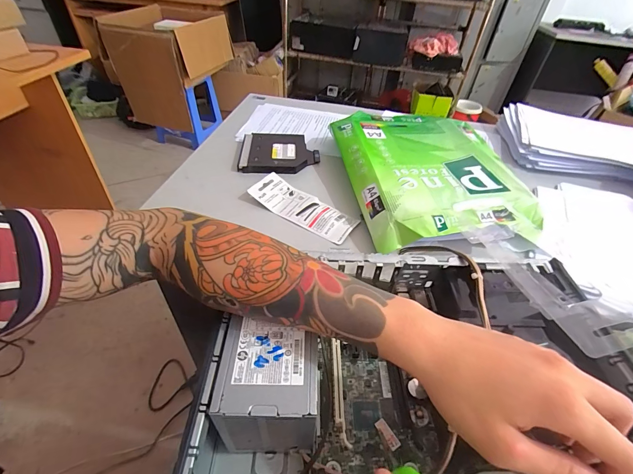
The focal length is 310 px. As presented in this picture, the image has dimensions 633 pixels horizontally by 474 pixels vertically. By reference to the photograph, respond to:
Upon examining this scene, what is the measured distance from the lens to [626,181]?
2.131ft

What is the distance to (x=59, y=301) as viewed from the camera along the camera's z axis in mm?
231

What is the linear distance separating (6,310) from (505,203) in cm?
54.8

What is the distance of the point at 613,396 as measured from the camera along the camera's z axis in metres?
0.189

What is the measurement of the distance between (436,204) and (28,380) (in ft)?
4.678

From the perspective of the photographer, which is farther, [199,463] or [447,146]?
[447,146]

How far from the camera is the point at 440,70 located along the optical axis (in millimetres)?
2329

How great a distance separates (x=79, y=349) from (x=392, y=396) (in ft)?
4.192

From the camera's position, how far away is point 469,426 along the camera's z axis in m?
0.186

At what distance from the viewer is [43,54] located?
4.233 ft

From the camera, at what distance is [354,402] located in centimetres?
30.0

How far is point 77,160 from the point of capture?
1.462 meters

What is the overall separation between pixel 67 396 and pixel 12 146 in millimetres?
1079

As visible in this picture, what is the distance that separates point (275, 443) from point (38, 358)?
51.73 inches

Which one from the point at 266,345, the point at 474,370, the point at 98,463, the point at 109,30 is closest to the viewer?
the point at 474,370

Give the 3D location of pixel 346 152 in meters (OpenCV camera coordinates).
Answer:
(0.054, -0.155, 0.567)

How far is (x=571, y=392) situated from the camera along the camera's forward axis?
0.173m

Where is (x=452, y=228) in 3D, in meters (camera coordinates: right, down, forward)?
(0.183, -0.012, 0.420)

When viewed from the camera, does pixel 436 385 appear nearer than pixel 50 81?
Yes

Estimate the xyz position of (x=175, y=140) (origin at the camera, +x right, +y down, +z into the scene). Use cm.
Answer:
(-111.3, -75.9, 245.1)

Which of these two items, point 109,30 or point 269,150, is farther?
point 109,30

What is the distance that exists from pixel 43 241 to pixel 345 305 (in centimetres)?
22.1

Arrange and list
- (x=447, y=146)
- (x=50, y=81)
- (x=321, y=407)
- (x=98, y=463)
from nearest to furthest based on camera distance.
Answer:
(x=321, y=407) → (x=447, y=146) → (x=98, y=463) → (x=50, y=81)
